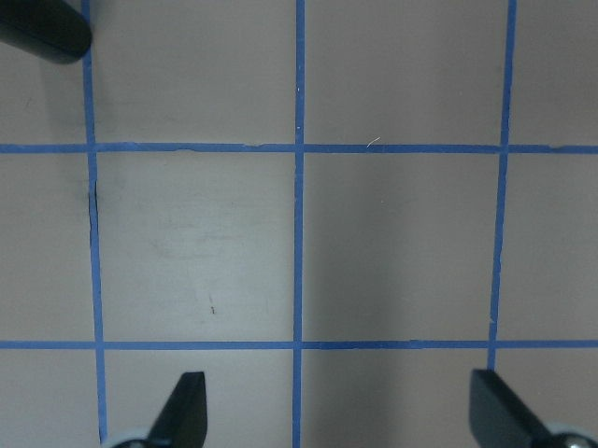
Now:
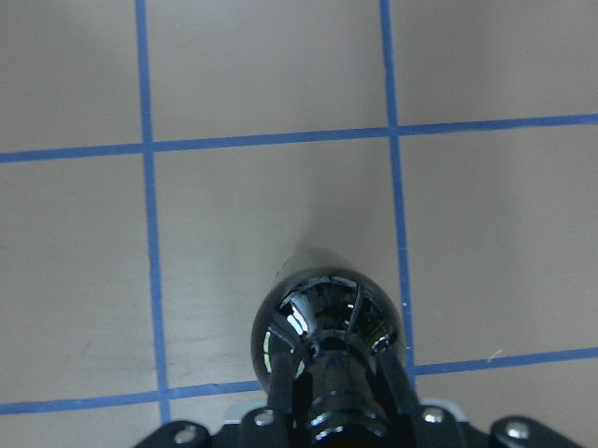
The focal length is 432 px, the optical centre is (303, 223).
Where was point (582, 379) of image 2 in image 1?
[448, 172]
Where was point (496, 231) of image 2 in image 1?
[386, 33]
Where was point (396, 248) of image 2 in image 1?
[295, 40]
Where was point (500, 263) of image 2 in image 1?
[386, 62]
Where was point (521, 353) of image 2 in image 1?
[397, 143]
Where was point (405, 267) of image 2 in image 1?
[302, 57]
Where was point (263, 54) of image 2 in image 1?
out of view
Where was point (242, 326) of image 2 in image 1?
[157, 95]
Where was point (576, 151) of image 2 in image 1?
out of view
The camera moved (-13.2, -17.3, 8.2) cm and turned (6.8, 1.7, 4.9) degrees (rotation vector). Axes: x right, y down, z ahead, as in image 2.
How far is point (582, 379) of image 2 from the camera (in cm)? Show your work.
Same point in image 1: (448, 172)
Lens distortion: small
Without the rotation = (448, 172) rotated by (-6.8, -1.7, -4.9) degrees = (430, 212)
Disparity in y = 212 - 379 = -167 px
Pixels from centre = 212 - 223 = -11 px
Depth = (focal length × move down - pixels from centre × move ahead) / disparity = (432 × (-17.3) - (-11) × 8.2) / (-167) = (-7473.6 - (-90.2)) / (-167) = -7383.4 / (-167) = 44.2 cm
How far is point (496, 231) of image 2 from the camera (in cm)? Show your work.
Same point in image 1: (386, 33)
Lens distortion: small
Without the rotation = (386, 33) rotated by (-6.8, -1.7, -4.9) degrees = (356, 87)
Disparity in y = 87 - 231 = -144 px
Pixels from centre = 87 - 223 = -136 px
Depth = (focal length × move down - pixels from centre × move ahead) / disparity = (432 × (-17.3) - (-136) × 8.2) / (-144) = (-7473.6 - (-1115.2)) / (-144) = -6358.4 / (-144) = 44.2 cm
